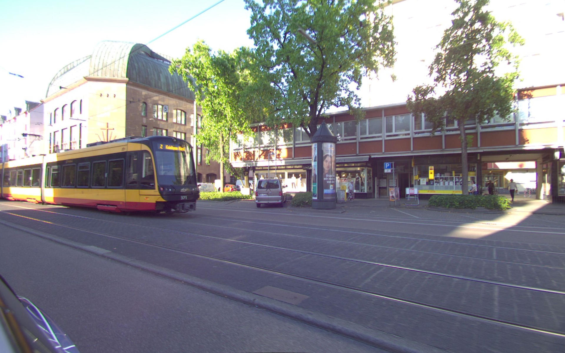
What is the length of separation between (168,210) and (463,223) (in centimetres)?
1197

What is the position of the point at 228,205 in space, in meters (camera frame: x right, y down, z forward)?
(-3.92, 2.29, 23.40)

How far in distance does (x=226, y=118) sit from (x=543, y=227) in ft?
86.5

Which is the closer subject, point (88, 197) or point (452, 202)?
point (88, 197)

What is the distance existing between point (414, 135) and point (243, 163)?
18.4m

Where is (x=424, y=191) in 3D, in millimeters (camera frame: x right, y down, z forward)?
(12518, 1372, 25055)

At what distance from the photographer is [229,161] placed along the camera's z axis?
34853 millimetres

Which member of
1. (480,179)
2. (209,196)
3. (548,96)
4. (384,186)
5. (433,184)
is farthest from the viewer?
(384,186)

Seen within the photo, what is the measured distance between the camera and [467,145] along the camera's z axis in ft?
60.1

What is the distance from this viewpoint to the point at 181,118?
51.1 meters

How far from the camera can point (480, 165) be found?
75.3 feet

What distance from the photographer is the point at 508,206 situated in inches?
654

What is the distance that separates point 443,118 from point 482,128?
4812mm

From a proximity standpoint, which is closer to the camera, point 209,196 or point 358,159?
point 209,196

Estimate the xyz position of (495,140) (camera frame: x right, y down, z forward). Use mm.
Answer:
(15455, -2402, 20876)

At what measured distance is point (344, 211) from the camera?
16801 mm

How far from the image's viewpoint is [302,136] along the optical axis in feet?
97.9

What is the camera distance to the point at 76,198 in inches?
612

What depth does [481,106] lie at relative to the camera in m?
16.7

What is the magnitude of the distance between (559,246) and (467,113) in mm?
13828

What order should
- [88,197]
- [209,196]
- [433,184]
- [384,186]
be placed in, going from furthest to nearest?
[384,186]
[433,184]
[88,197]
[209,196]

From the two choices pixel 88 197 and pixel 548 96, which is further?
pixel 548 96

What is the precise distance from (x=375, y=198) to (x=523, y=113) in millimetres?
13453
